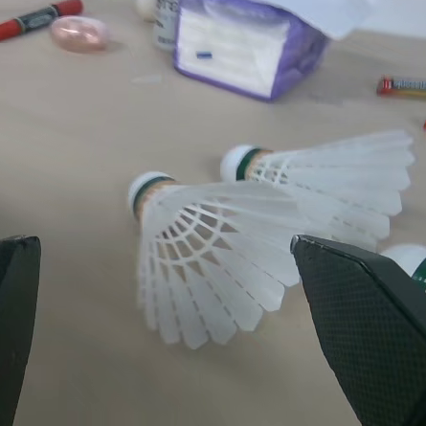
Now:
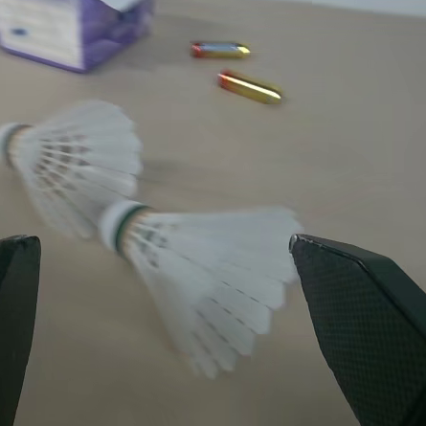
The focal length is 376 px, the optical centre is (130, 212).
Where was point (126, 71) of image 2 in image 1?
[313, 103]
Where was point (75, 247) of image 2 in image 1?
hidden
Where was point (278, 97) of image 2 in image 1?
out of view
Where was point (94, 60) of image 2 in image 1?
[281, 89]
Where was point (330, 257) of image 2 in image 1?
on the gripper
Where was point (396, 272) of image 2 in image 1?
on the gripper
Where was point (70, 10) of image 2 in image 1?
[275, 36]
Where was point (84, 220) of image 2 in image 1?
hidden
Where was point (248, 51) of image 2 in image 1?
out of view
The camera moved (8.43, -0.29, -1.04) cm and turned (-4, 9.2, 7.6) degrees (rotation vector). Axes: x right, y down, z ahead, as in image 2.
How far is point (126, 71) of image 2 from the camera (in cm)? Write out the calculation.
In image 1: (313, 103)
Lens distortion: small
With the camera's turn undone = (313, 103) rotated by (4, -9.2, -7.6) degrees = (230, 63)
Shift in x = 230 - 126 = 104 px
Pixels from centre = 230 - 130 = 100 px
Depth = (focal length * move right - pixels from centre * move ahead) / shift = (376 * 8.43 - 100 * (-1.04)) / 104 = (3169.68 - (-104)) / 104 = 3273.68 / 104 = 31.5 cm
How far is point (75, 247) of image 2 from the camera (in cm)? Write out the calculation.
In image 1: hidden, so can't triangulate
Estimated depth ≈ 17.0 cm
